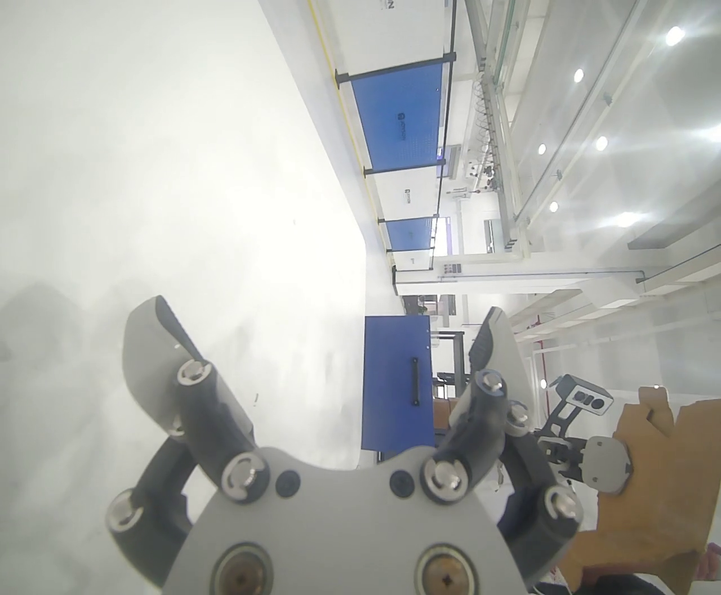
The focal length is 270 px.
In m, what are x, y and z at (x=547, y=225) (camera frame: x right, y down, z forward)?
(4.346, -1.589, 5.772)

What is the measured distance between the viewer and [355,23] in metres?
2.277

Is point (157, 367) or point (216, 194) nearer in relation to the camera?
point (157, 367)

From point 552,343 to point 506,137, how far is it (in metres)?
5.032

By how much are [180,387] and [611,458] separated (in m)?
0.409

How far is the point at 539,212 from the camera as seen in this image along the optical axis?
5.562 metres

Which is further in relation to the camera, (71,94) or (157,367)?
(71,94)

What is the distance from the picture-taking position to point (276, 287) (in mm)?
293

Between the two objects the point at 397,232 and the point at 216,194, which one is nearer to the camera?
the point at 216,194

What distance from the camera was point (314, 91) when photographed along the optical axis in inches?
88.62

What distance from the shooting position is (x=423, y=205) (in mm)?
4731

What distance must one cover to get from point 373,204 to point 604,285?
188.67 inches

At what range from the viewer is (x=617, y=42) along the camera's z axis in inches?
114.37

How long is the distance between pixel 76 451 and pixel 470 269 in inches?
269.94

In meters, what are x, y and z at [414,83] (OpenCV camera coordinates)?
(0.672, -2.236, 2.734)

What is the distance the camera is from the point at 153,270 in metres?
0.154

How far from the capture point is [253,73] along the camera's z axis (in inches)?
9.95

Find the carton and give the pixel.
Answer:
(654, 480)
